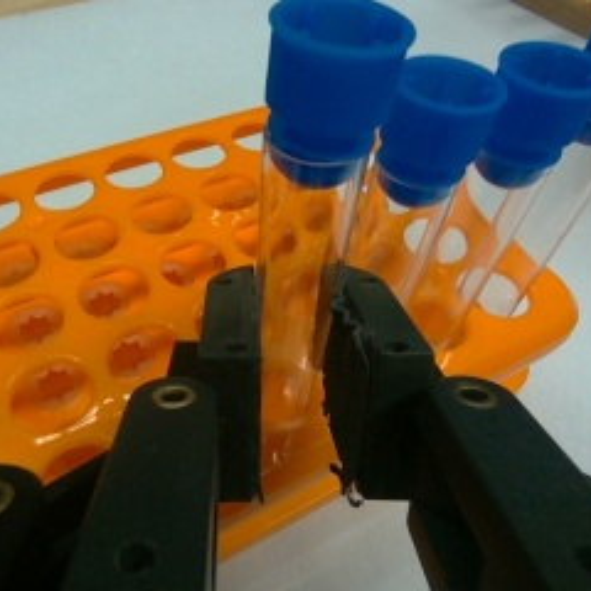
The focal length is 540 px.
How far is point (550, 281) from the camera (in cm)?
14.4
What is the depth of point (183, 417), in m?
0.068
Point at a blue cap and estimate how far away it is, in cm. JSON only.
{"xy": [449, 99], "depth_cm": 6.7}
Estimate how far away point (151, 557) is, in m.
0.049
